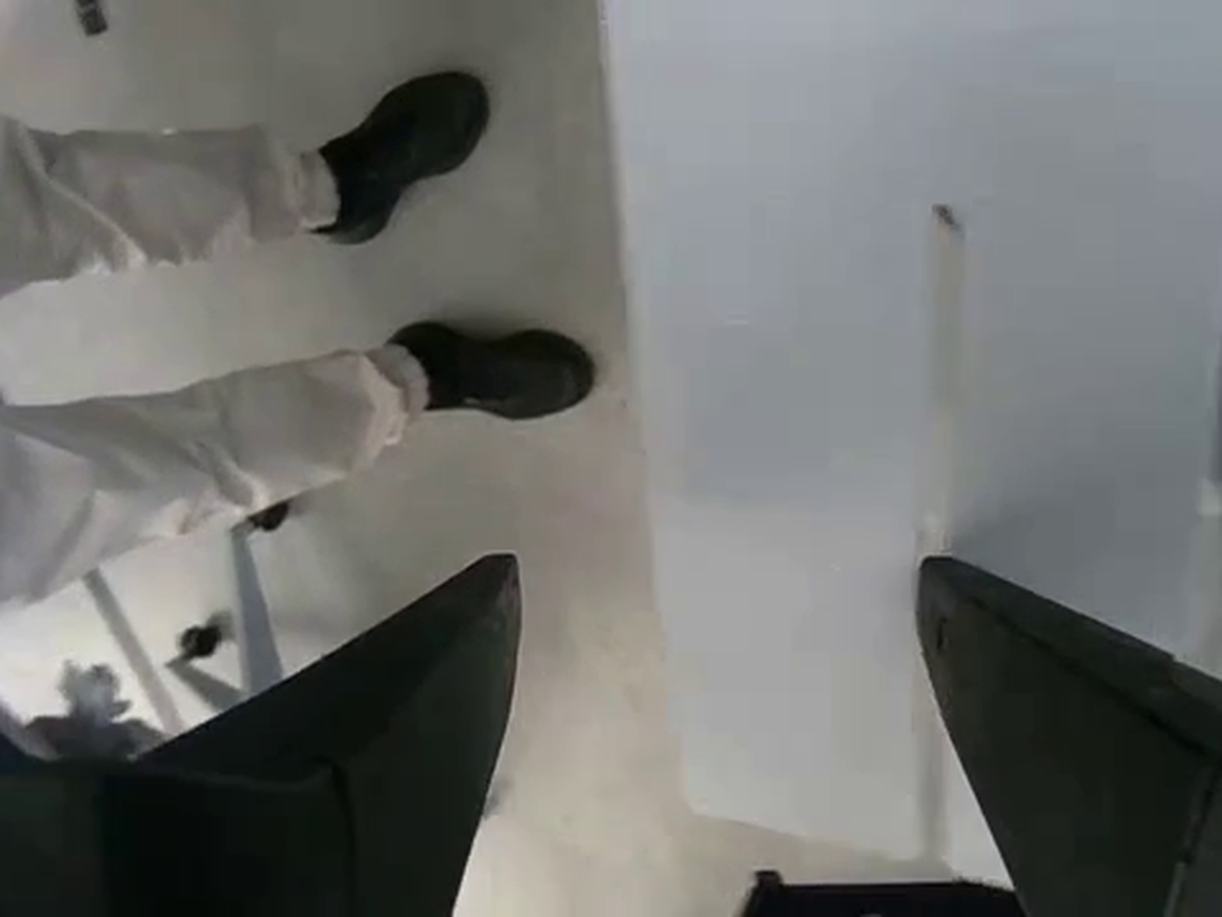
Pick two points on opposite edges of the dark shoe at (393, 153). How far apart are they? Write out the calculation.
Real size: about 22.5 cm
Opposite edges: (341, 197), (479, 84)
Apparent size = sqrt((479 - 341)^2 + (197 - 84)^2) = 178 px
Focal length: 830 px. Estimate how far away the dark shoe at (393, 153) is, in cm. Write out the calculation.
Depth = focal length * real size / apparent size = 830 * 22.5 / 178 = 104.9 cm
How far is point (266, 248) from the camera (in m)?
1.224
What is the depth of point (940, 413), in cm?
11.2
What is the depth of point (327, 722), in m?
0.064
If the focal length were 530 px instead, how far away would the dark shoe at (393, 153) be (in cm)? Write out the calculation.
Depth = focal length * real size / apparent size = 530 * 22.5 / 178 = 67.0 cm
